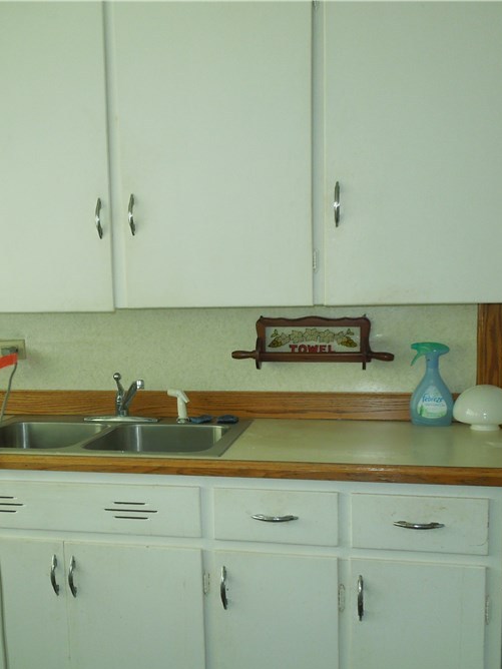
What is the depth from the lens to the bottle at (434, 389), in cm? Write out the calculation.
Edge pixels: (431, 342), (431, 426)
Actual span parallel to the image plane ≈ 25.2 cm
Span in the image = 426 − 342 = 84 px
Focal length ≈ 740 px
Depth = focal length × actual span ÷ span in the image = 740 × 25.2 ÷ 84 = 222.0 cm
